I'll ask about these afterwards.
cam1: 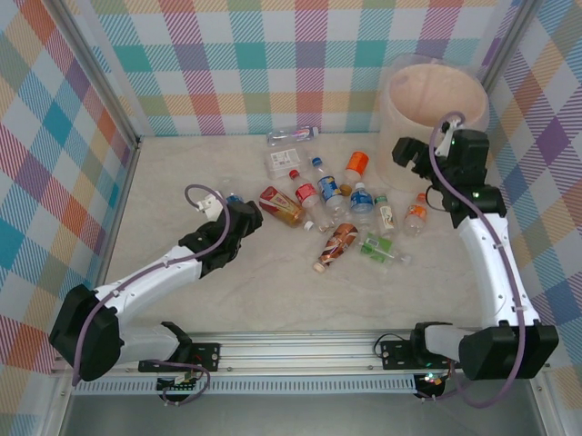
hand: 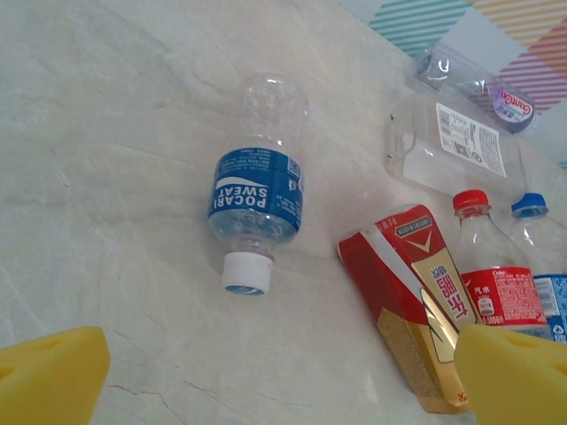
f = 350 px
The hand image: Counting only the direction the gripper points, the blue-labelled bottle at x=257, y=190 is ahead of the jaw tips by 0.13 m.
